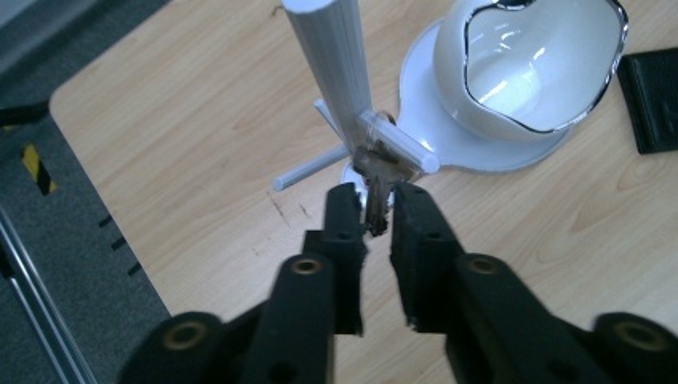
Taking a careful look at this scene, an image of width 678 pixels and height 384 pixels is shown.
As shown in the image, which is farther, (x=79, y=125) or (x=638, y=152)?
(x=79, y=125)

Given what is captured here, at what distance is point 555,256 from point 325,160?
0.800ft

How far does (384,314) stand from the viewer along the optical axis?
0.32m

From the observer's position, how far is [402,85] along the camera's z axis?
34.0 centimetres

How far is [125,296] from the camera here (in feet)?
3.34

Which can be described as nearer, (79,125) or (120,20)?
(79,125)

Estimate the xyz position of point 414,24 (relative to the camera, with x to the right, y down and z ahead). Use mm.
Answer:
(79, -176, 362)

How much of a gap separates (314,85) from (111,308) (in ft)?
3.37

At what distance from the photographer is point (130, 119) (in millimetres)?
385

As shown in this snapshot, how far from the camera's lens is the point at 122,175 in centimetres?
37.5

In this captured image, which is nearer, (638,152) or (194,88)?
(638,152)

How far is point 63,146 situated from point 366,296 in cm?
125.1

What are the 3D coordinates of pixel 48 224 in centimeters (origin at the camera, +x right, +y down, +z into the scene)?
(-91.9, 10.3, 108.8)

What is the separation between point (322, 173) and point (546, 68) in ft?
0.75

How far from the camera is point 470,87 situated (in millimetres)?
324

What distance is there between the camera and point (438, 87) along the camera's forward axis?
280 millimetres

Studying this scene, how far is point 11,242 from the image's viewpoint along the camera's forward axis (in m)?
1.09
